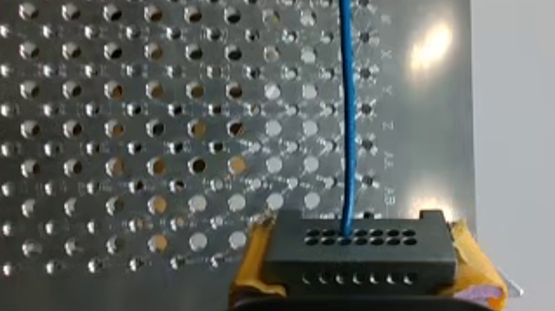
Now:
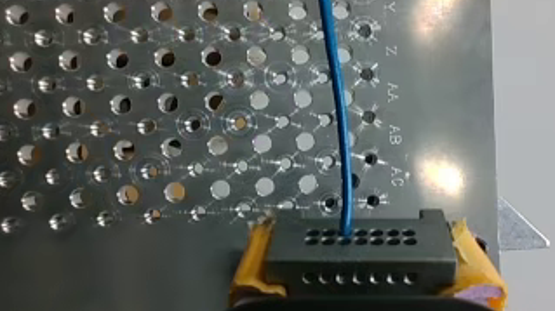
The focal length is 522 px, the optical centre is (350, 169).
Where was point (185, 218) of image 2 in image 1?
[165, 266]
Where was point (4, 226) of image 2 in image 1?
[5, 269]
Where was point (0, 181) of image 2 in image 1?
[5, 230]
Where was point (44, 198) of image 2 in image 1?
[42, 246]
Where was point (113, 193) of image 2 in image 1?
[104, 243]
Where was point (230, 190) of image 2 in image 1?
[206, 242]
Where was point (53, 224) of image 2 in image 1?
[48, 269]
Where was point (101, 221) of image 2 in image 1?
[92, 267]
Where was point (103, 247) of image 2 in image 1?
[96, 290]
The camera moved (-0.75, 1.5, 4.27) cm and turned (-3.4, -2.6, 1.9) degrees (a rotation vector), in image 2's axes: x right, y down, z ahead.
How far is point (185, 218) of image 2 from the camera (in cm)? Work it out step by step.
Same point in image 1: (165, 266)
Lens distortion: small
Without the rotation = (165, 266) rotated by (3.4, 2.6, -1.9) degrees = (196, 239)
Disparity in y = 239 − 218 = 21 px
Pixels from centre = 239 − 169 = 70 px
Depth = (focal length × move down − pixels from centre × move ahead) / disparity = (522 × 1.5 − 70 × 4.27) / 21 = (783 − 298.9) / 21 = 484.1 / 21 = 23.1 cm
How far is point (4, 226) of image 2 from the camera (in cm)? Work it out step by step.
Same point in image 1: (5, 269)
Lens distortion: small
Without the rotation = (5, 269) rotated by (3.4, 2.6, -1.9) degrees = (44, 245)
Disparity in x = 44 − 4 = 40 px
Pixels from centre = 44 − 350 = -306 px
Depth = (focal length × move right − pixels from centre × move ahead) / disparity = (522 × (-0.75) − (-306) × 4.27) / 40 = (-391.5 − (-1306.62)) / 40 = 915.12 / 40 = 22.9 cm
